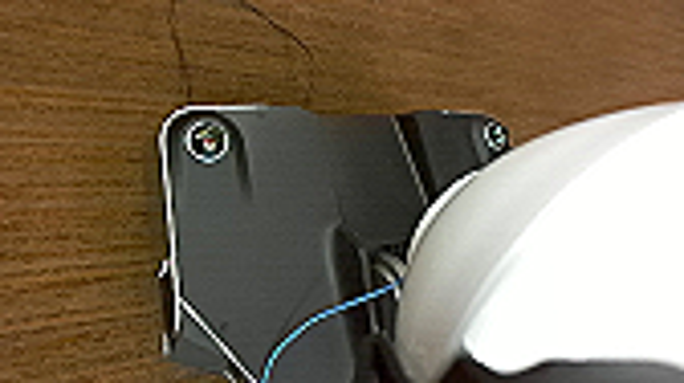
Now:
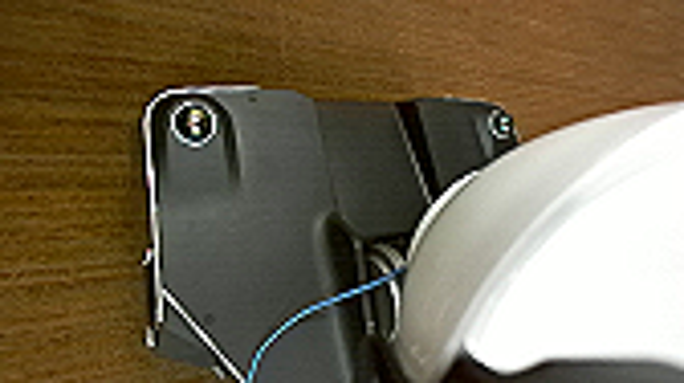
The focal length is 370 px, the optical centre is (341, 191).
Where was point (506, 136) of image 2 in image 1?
[501, 146]
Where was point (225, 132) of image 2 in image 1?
[238, 149]
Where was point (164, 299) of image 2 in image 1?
[182, 309]
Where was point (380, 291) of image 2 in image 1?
[385, 299]
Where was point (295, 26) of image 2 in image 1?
[297, 41]
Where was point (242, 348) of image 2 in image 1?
[255, 355]
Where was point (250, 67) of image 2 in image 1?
[256, 82]
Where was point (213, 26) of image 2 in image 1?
[220, 43]
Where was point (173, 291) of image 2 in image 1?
[190, 302]
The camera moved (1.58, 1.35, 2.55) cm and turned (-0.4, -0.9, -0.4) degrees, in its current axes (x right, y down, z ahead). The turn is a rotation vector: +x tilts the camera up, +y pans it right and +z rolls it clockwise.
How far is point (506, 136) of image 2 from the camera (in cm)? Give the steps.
Match in image 1: (501, 146)
Lens distortion: small
Without the rotation = (501, 146) rotated by (0.4, 0.9, 0.4) degrees = (508, 144)
Parallax in y = 144 - 136 = 8 px, too small to triangulate
Estimated depth ≈ 69.9 cm
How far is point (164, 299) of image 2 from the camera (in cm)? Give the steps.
Match in image 1: (182, 309)
Lens distortion: small
Without the rotation = (182, 309) rotated by (0.4, 0.9, 0.4) degrees = (188, 304)
Parallax in x = 188 - 164 = 24 px
Pixels from centre = 188 - 341 = -153 px
Depth = (focal length · move right - pixels from centre · move ahead) / parallax = (370 · 1.58 - (-153) · 2.55) / 24 = (584.6 - (-390.15)) / 24 = 974.75 / 24 = 40.6 cm
